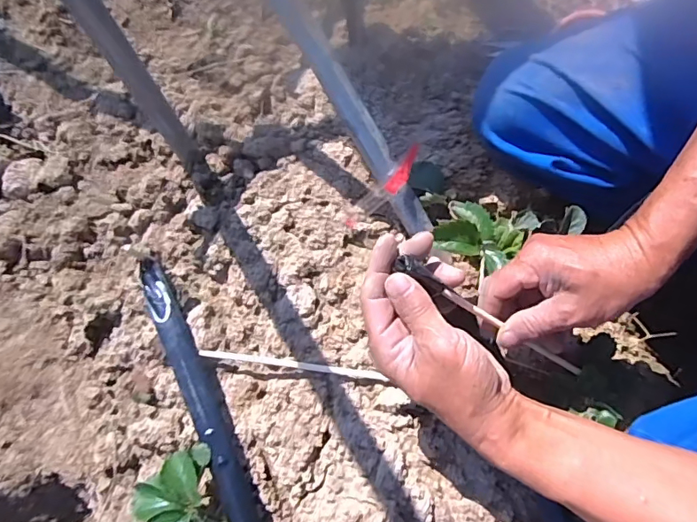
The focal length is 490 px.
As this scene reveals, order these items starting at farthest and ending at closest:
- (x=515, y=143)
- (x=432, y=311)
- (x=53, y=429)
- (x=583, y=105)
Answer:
(x=53, y=429), (x=515, y=143), (x=583, y=105), (x=432, y=311)

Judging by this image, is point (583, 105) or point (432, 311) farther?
point (583, 105)

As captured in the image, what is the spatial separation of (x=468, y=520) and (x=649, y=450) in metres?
0.165

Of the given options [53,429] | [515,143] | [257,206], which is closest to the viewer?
[515,143]

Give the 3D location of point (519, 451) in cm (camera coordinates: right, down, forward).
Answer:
(11.0, 12.2, 30.8)

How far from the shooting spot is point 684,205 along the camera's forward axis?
31.0 centimetres

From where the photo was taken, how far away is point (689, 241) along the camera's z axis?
0.315 m

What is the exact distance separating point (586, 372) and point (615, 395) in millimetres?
31

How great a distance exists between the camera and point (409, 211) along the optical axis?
468 millimetres

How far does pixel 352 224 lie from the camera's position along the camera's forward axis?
503 mm

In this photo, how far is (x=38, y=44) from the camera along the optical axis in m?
0.706

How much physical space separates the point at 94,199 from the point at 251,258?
256mm

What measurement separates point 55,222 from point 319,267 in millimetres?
352

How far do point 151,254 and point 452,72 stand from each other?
425mm

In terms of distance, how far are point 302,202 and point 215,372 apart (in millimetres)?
186

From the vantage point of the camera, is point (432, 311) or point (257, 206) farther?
point (257, 206)

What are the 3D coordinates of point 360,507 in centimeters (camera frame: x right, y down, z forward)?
(1.1, 21.0, 42.1)

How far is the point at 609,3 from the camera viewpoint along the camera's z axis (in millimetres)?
631

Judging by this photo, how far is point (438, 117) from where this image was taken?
57.8cm

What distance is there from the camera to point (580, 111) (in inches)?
16.60

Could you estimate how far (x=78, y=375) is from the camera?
57.4 centimetres

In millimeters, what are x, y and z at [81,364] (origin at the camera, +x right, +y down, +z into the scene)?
(-294, 114, 575)

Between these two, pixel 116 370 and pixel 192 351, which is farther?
pixel 116 370
